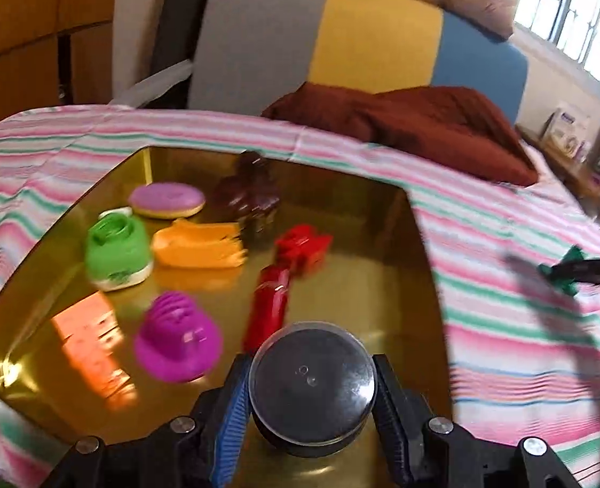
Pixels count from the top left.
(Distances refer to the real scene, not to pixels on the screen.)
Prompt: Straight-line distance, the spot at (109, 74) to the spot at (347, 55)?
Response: roughly 101.5 cm

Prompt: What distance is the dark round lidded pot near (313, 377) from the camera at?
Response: The dark round lidded pot near (313, 377) sits about 10.1 cm away.

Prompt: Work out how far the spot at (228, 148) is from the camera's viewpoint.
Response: Its depth is about 41.5 cm.

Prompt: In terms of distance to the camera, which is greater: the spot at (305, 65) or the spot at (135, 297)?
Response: The spot at (305, 65), it's more distant.

